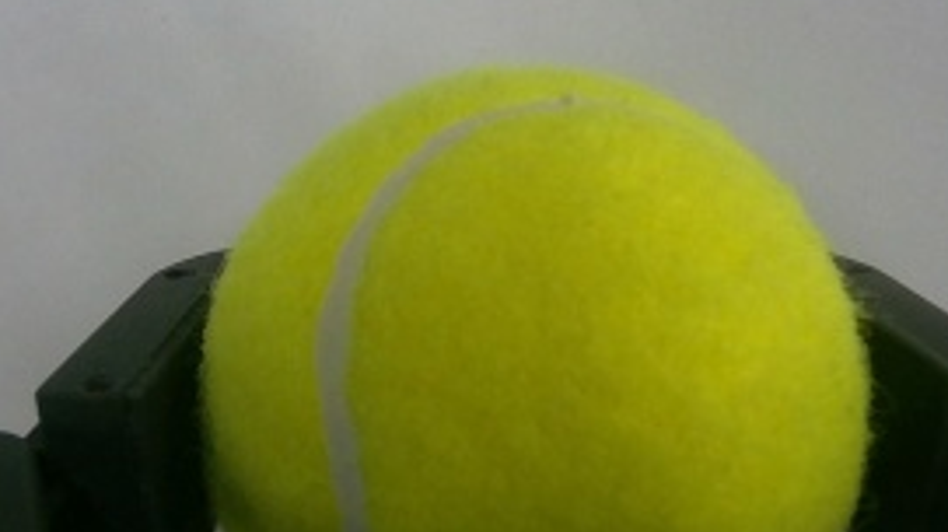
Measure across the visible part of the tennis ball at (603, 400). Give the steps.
Actual size: about 6.4 cm
Edge pixels: (204, 400), (865, 400)
Apparent size = 865 - 204 = 661 px
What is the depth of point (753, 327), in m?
0.065
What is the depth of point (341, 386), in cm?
6.4
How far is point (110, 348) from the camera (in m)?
0.079
